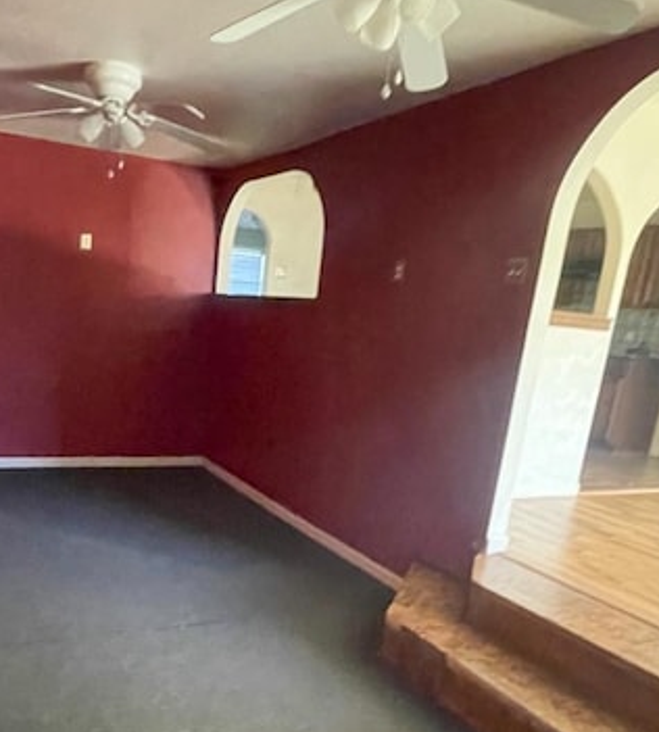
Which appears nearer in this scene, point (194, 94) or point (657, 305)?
point (194, 94)

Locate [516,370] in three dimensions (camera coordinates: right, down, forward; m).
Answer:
(0.75, 0.02, 2.87)

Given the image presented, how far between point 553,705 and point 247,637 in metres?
1.18

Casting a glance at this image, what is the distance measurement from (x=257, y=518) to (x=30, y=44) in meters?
2.92

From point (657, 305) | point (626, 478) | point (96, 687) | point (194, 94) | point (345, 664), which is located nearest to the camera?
point (96, 687)

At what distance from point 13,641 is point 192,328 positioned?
310 cm

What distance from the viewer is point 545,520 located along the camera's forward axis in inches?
147

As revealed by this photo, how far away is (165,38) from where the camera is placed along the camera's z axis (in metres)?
2.56

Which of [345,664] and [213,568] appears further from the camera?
[213,568]

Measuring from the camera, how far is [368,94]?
3260mm

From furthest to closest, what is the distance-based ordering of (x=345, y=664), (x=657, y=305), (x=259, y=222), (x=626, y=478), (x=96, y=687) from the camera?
(x=259, y=222)
(x=657, y=305)
(x=626, y=478)
(x=345, y=664)
(x=96, y=687)

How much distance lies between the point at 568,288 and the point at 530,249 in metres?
3.33

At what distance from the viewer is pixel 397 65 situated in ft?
9.09

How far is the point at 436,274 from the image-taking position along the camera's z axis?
3286 mm

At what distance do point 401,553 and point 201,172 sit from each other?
329 centimetres

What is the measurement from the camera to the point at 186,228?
5.06m

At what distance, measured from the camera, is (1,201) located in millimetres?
4291

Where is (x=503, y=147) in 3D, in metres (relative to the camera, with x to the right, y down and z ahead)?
(0.72, -0.93, 2.98)

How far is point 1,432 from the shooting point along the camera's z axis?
4513 mm

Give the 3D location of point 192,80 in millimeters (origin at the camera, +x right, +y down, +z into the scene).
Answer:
(-661, -1335, 3055)

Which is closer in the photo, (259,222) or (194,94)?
(194,94)

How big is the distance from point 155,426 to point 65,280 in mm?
1335

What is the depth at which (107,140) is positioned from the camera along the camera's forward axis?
3338 mm
